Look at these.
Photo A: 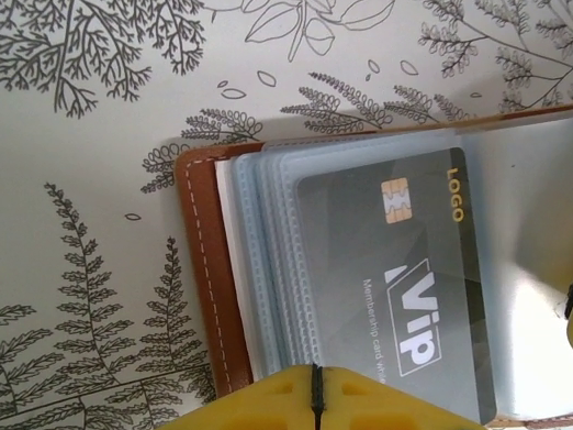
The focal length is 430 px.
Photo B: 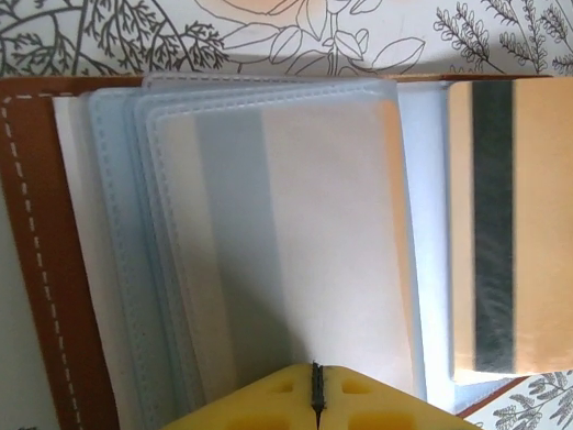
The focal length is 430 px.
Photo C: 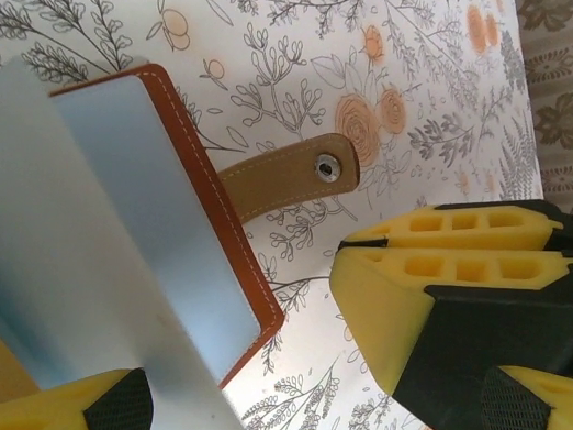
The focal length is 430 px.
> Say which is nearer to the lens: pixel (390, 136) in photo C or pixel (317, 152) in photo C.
pixel (317, 152) in photo C
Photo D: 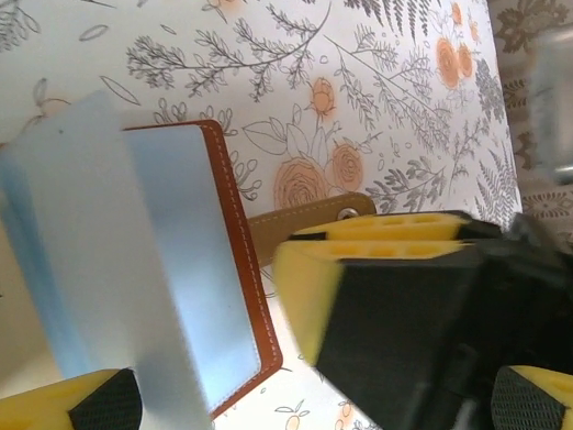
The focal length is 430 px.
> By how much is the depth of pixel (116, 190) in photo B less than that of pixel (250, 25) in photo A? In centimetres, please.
3.7
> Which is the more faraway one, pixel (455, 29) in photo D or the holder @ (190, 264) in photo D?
pixel (455, 29) in photo D
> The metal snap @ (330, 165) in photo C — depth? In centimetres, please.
13.9
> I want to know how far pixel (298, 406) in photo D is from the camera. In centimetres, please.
19.0
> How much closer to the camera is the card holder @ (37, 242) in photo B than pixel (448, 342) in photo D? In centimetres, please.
3.6
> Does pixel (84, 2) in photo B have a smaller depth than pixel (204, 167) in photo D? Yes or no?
Yes
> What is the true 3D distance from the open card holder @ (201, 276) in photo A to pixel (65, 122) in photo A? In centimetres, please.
4.6
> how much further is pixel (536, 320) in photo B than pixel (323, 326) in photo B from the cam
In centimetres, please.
2.9
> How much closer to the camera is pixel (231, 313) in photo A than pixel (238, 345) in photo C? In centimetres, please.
3.9
